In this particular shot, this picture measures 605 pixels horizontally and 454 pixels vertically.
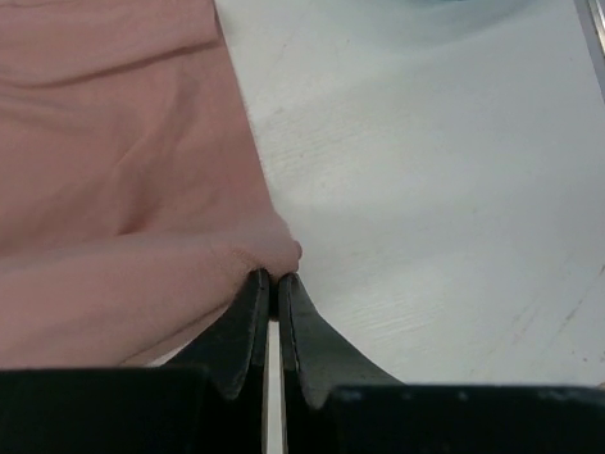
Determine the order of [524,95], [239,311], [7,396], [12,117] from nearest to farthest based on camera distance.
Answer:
1. [7,396]
2. [239,311]
3. [12,117]
4. [524,95]

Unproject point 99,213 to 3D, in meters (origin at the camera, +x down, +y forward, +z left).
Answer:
(-0.010, 0.376, 0.155)

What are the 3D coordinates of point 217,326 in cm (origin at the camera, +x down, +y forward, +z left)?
(2.0, 10.0, 1.7)

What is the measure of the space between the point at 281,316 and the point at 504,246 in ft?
1.096

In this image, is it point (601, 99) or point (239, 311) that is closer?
point (239, 311)

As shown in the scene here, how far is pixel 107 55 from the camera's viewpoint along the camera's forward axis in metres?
0.373

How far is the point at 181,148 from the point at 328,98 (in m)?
0.119

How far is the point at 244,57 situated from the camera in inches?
15.07

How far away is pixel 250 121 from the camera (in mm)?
384

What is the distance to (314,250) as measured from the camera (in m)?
0.391

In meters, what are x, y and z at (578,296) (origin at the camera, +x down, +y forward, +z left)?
(0.055, 0.407, -0.218)

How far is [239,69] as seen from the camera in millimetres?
383

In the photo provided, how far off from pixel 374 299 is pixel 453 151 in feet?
0.425

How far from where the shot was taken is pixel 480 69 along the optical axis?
1.300ft

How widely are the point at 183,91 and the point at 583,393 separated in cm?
37.9

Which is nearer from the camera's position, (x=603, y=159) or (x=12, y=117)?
(x=12, y=117)

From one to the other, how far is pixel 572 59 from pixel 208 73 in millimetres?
285

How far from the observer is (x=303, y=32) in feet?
1.265

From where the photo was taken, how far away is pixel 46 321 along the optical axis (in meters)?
0.303

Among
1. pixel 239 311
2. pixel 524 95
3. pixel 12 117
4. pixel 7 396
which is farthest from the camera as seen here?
pixel 524 95

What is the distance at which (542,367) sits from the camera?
1.332ft

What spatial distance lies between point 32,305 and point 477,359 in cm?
32.5
